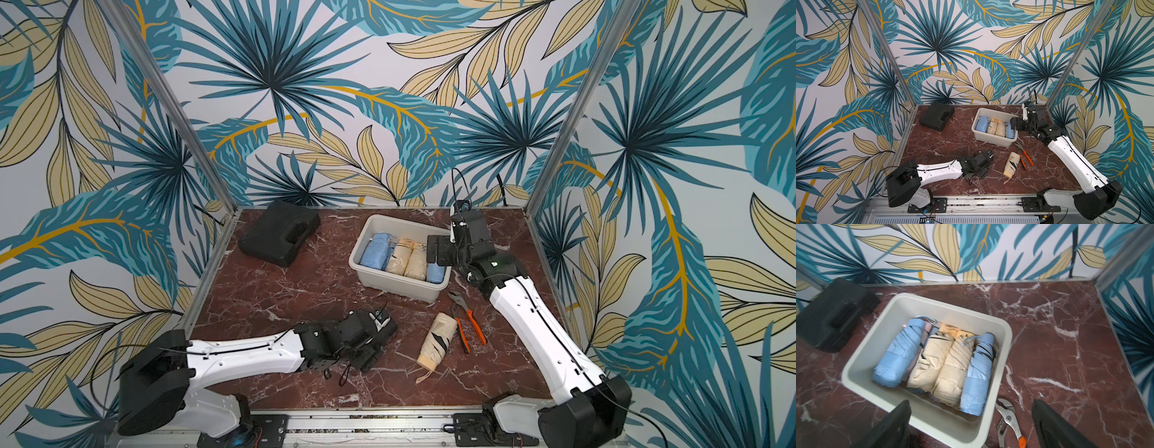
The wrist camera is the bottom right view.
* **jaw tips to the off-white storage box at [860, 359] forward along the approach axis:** 6 inches.
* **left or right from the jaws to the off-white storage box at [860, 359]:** Left.
